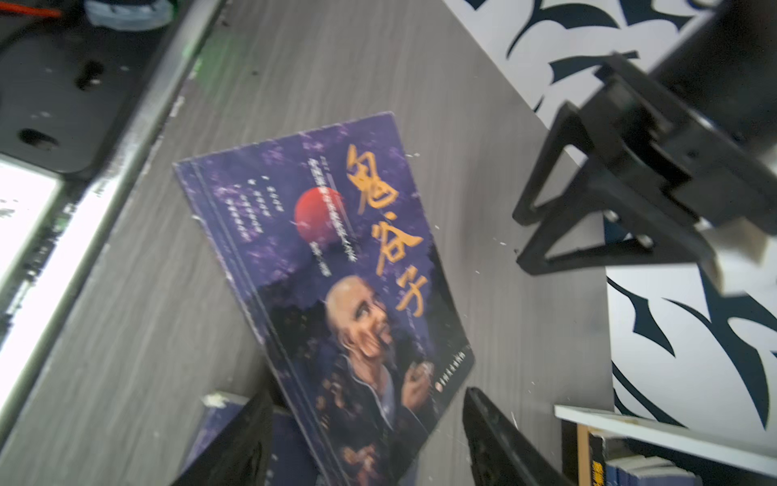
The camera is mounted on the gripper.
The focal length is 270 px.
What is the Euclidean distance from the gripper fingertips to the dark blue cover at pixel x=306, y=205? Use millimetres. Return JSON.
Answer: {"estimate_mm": 114}
